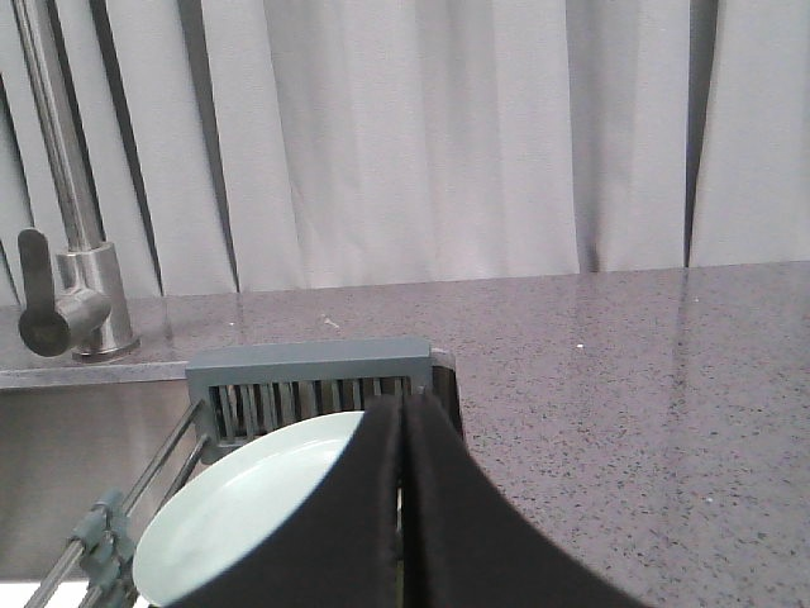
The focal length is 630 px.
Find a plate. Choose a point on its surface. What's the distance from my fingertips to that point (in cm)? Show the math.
Where the fingertips would meet: pixel (404, 445), depth: about 12.0 cm
Plate: pixel (243, 497), depth: about 43.3 cm
Forward = object depth - fingertip depth = 43.3 - 12.0 = 31.3 cm
Right of the fingertips: about -11.0 cm
Down from the fingertips: about 11.2 cm
Distance = sqrt(forward^2 + right^2 + down^2) = sqrt(31.3^2 + (-11.0)^2 + 11.2^2) = 35.0 cm
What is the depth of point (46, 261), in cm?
45.7
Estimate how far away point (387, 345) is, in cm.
50.6
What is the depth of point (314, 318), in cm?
58.2
